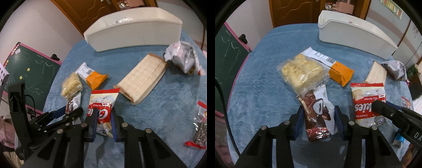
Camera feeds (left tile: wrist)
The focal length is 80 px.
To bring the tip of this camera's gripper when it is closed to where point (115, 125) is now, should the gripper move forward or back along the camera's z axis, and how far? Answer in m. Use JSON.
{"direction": "back", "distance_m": 0.050}

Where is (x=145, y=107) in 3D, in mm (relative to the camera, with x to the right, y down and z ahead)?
(73, 31, 121)

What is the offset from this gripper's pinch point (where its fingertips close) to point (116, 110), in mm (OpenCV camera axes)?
(23, 3, 15)

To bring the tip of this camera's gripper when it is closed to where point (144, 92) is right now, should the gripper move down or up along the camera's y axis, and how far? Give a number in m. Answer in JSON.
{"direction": "up", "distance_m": 0.031}

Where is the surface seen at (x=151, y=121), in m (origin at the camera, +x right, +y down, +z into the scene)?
(0.078, 0.054, 0.105)

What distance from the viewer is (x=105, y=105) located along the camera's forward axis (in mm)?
112

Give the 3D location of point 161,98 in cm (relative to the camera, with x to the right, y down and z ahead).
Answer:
(10.2, 1.6, 11.2)

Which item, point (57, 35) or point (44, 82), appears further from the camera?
point (57, 35)

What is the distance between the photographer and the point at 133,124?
118 millimetres

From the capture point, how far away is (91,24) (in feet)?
3.53

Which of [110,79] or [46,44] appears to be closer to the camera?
[110,79]

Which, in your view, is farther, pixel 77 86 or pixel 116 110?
pixel 77 86

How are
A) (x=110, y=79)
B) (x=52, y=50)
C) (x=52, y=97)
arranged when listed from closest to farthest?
(x=110, y=79) < (x=52, y=97) < (x=52, y=50)

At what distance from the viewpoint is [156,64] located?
0.423 ft

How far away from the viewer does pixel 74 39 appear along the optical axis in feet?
3.79

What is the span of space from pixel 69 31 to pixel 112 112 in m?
1.51

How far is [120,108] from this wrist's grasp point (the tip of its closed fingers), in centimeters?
3.2

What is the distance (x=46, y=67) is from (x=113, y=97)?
0.73 metres

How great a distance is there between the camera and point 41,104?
1.629 ft

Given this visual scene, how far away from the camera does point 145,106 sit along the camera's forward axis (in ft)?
0.40

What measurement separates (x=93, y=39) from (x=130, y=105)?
21.3cm

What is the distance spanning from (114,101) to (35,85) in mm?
697

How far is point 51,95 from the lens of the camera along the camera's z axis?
29.7cm

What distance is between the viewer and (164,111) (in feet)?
0.33

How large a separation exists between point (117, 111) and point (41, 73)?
0.72 m

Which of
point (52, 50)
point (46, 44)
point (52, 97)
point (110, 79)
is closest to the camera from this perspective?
point (110, 79)

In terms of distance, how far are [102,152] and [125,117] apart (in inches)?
3.21
